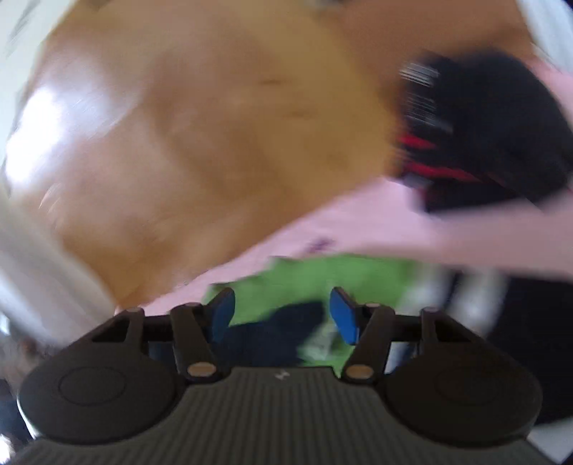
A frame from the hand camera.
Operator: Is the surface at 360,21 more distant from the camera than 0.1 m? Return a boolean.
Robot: true
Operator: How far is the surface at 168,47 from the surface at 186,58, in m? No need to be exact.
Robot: roughly 0.03 m
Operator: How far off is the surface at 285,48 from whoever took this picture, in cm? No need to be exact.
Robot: roughly 29 cm
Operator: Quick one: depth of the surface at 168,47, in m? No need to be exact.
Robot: roughly 0.27 m
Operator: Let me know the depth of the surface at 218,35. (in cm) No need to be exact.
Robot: roughly 27 cm
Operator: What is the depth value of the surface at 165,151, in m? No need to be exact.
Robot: roughly 0.34 m
